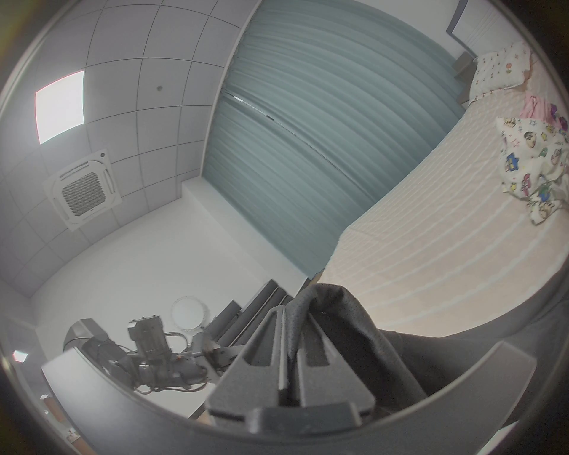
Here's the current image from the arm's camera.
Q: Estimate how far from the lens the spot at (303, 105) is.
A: roughly 1.35 m
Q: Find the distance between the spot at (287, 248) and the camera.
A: roughly 2.54 m
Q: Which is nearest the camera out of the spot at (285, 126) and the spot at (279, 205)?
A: the spot at (285, 126)
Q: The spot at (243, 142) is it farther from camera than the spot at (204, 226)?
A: no
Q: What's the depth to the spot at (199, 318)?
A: roughly 1.81 m
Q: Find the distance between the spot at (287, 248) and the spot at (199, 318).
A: roughly 1.72 m
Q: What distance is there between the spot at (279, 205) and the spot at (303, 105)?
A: roughly 1.30 m
